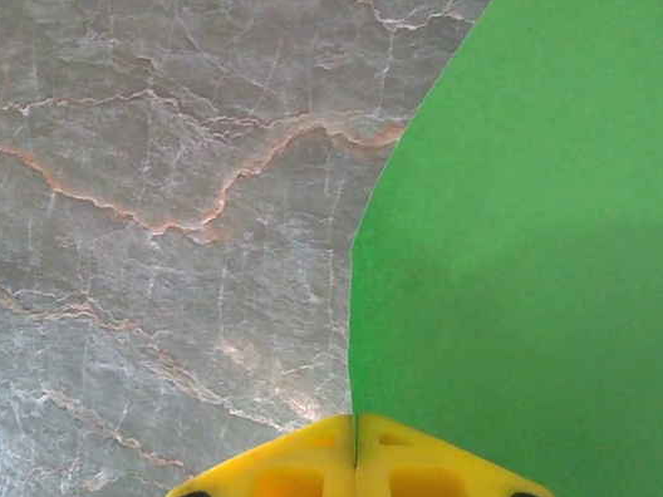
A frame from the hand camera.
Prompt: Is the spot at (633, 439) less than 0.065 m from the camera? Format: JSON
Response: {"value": false}

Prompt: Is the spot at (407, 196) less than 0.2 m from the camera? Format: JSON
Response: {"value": true}

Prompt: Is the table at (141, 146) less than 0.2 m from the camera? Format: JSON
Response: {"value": true}

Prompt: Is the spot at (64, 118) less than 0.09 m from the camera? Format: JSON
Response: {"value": false}

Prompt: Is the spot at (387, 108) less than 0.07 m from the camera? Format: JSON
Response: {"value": false}

